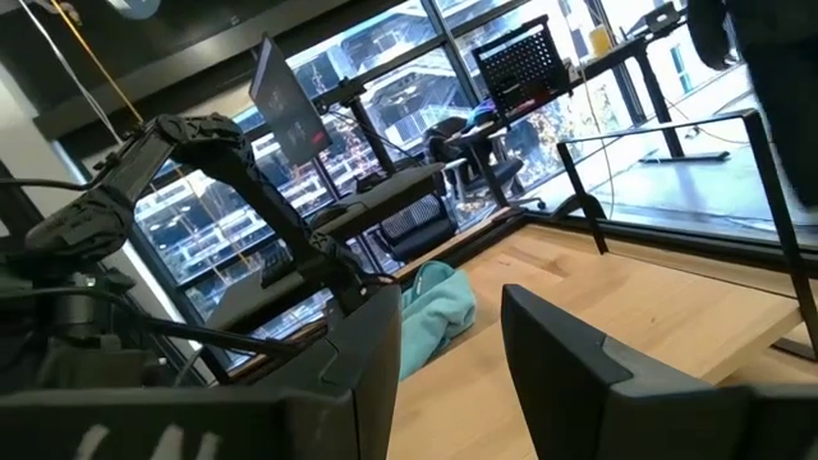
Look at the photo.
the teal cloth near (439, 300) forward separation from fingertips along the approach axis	37 centimetres
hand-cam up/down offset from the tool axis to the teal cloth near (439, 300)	Down 21 centimetres
